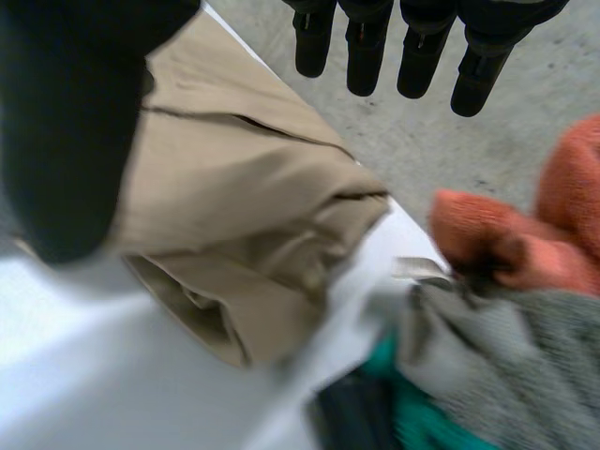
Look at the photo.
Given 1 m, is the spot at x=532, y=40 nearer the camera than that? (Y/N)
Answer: Y
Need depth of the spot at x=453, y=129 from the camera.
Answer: About 0.526 m
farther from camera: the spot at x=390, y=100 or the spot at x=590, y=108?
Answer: The spot at x=390, y=100
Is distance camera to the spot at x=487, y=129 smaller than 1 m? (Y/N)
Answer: Y
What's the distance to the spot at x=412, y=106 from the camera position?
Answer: About 0.548 m
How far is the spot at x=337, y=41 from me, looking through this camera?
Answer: About 0.591 m
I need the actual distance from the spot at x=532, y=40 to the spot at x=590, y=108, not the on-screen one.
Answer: About 0.109 m
